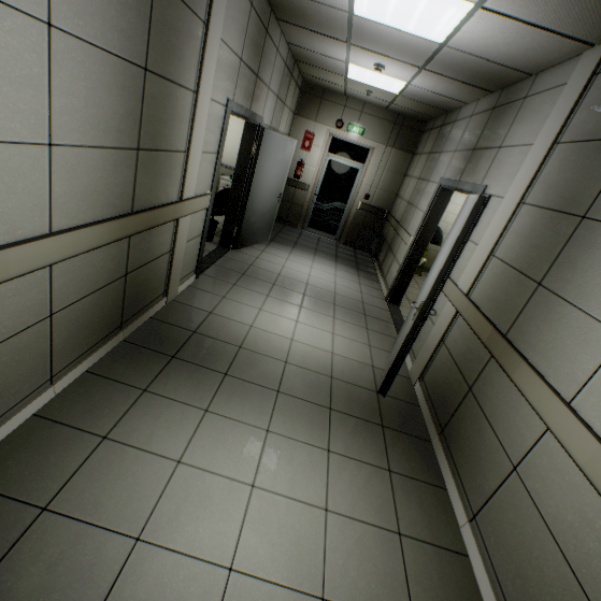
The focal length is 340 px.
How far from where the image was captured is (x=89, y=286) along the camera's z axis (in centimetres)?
236

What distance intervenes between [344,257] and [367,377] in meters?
4.91

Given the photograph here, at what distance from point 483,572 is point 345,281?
5041 mm

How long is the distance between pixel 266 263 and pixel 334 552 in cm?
476

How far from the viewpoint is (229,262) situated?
18.5ft

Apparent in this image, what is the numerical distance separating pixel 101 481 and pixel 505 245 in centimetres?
353

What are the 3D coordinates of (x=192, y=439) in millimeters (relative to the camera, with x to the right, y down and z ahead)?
(-752, 971, 2345)

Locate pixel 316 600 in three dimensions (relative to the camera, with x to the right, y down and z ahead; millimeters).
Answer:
(81, 1537, 1702)

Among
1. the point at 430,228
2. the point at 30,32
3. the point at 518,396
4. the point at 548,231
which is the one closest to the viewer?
the point at 30,32

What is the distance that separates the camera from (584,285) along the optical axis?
6.93ft

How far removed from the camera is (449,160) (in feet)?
18.1

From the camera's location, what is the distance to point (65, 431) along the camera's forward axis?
2098mm

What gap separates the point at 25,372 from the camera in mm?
1987

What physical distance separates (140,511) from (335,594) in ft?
3.73

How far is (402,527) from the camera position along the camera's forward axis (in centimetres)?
224

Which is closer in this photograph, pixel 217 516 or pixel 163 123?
pixel 217 516

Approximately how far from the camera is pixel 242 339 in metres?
3.69

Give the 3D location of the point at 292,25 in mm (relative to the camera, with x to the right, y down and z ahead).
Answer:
(-105, -3561, 4613)

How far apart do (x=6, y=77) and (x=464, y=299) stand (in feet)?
11.6

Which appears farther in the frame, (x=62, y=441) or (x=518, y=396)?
(x=518, y=396)

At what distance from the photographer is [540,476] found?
75.9 inches

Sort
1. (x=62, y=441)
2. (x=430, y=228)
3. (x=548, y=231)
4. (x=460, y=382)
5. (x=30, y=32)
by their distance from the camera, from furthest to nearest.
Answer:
1. (x=430, y=228)
2. (x=460, y=382)
3. (x=548, y=231)
4. (x=62, y=441)
5. (x=30, y=32)

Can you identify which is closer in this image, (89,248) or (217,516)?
(217,516)
